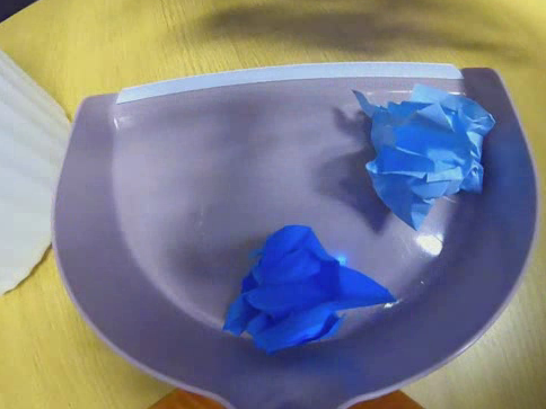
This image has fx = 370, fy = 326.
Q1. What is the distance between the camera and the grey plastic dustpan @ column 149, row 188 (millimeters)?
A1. 154 millimetres from the camera.

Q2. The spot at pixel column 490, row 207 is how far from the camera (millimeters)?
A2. Its depth is about 129 millimetres.

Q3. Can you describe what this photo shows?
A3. A purplish-grey dustpan with a pale strip along its straight edge is seen from above a yellow wood-grain surface. Two crumpled blue pieces, one lighter than the other, are lying in it. Part of a white ribbed object shows at the left, and bits of orange show at the bottom edge.

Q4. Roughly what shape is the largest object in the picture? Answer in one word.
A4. Semicircle

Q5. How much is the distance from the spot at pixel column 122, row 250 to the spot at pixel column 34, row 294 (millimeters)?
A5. Approximately 98 millimetres.

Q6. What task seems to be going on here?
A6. Crumpled blue scraps seem to be getting collected in a dustpan.

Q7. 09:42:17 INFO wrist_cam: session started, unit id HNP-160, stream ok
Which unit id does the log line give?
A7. The unit id is HNP-160.

